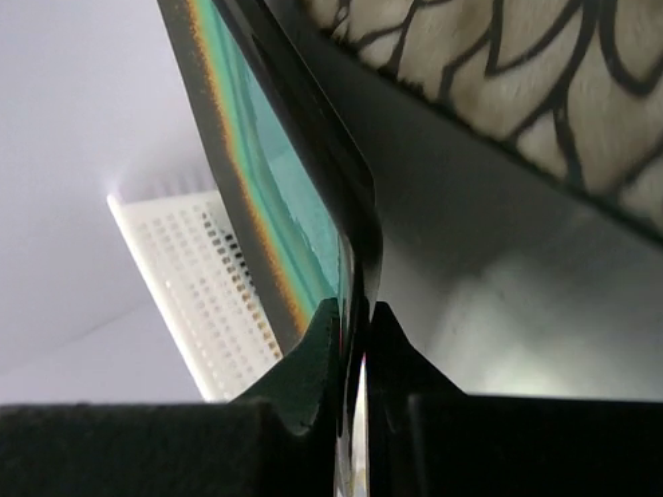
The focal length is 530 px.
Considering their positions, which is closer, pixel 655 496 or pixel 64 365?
pixel 655 496

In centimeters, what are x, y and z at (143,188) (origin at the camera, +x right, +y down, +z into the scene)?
(-18.1, -5.9, 51.7)

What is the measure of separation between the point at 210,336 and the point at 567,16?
44.4 cm

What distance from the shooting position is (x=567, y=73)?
6.7 centimetres

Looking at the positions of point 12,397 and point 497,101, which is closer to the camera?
point 497,101

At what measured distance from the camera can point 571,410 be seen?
0.03 m

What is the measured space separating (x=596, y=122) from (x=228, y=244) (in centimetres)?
45.8

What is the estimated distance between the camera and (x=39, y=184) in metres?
0.46

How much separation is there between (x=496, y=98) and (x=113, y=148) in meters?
0.44

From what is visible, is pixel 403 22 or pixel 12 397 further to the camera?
pixel 12 397

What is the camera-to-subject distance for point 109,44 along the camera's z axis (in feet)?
1.19

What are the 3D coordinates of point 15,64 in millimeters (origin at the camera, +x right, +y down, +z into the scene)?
(-202, -117, 339)

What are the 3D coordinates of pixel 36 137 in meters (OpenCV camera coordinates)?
(-0.224, -0.085, 0.405)

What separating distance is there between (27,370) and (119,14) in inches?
25.31

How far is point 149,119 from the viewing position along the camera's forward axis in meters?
0.45

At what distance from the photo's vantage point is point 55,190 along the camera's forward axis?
474mm

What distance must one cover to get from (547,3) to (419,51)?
0.109 ft

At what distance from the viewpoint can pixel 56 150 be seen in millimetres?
430

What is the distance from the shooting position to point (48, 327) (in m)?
0.72

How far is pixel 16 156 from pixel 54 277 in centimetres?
23.8

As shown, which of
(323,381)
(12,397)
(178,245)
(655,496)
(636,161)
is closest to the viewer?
(655,496)

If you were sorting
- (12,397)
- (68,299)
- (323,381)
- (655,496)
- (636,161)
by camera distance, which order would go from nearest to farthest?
(655,496) < (636,161) < (323,381) < (68,299) < (12,397)

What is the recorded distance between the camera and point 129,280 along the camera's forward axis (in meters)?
0.73
